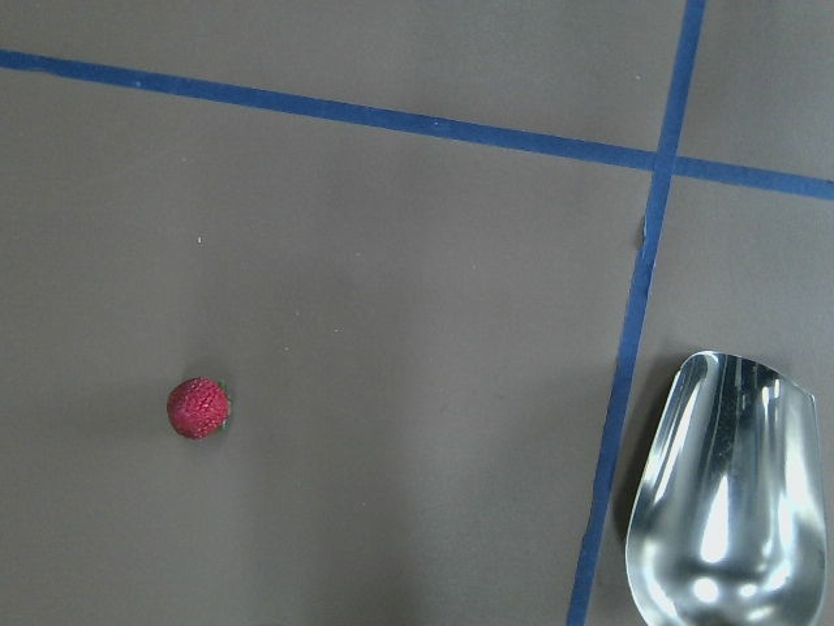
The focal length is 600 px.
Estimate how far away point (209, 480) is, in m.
0.34
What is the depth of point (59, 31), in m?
0.33
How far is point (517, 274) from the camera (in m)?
0.32
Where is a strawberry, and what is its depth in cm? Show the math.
Location: (200, 410)
Edge pixels: (198, 377), (198, 438)
Apparent span = 438 − 377 = 61 px
Real span ≈ 3.2 cm
Distance = focal length × real span ÷ apparent span = 600 × 3.2 ÷ 61 = 31.5 cm
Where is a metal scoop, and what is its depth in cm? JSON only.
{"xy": [722, 509], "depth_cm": 31.0}
